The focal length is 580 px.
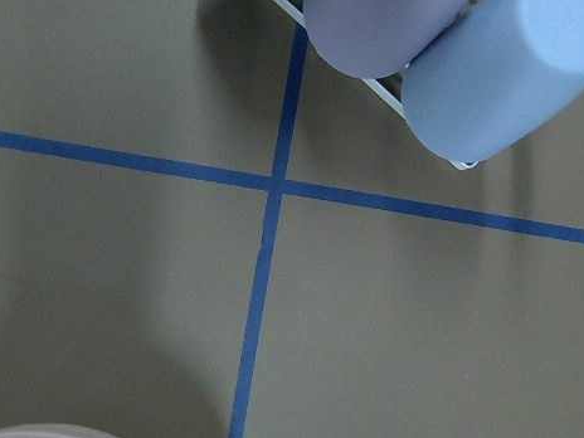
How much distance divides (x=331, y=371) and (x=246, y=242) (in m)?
0.11

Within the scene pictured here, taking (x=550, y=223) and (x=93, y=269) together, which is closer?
(x=93, y=269)

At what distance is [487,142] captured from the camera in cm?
31.3

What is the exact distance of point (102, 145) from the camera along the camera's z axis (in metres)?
0.39

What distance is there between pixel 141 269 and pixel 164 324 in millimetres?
40

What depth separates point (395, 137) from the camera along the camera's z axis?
1.340 feet

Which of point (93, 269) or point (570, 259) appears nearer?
point (93, 269)

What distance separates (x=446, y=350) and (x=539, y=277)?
0.282ft

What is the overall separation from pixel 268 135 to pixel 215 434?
0.21 meters

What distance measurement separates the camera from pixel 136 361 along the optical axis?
15.33 inches

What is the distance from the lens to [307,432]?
0.40m

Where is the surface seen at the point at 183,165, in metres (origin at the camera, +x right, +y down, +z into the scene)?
(-0.073, -0.036, 0.395)

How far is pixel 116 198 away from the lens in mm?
391

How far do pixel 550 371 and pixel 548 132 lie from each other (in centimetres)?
17.2

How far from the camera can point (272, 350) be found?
0.40m

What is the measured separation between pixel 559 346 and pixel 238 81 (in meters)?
0.30

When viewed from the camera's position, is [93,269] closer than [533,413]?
Yes

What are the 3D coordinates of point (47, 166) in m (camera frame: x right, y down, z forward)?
(-0.161, -0.034, 0.387)

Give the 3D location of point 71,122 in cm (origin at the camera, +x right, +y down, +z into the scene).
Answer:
(-14.6, -6.4, 38.9)

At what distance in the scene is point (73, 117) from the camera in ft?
1.28

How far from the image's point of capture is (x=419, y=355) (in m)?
0.41
